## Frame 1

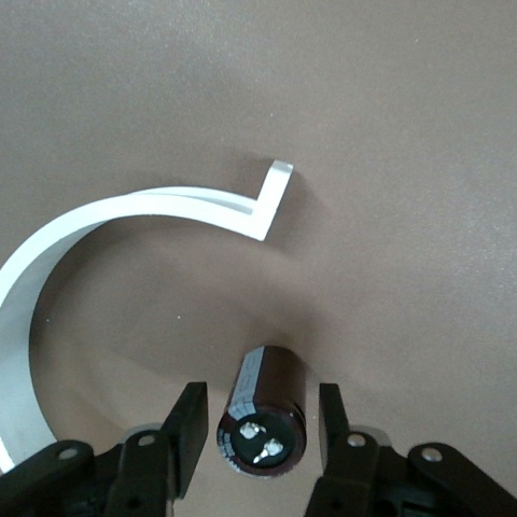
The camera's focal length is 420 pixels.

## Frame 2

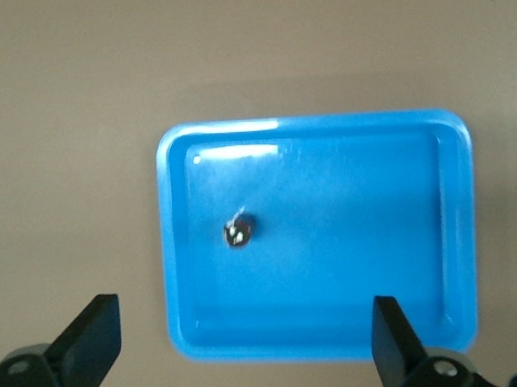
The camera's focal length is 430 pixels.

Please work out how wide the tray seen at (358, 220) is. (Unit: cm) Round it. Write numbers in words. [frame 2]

Thirty-three centimetres.

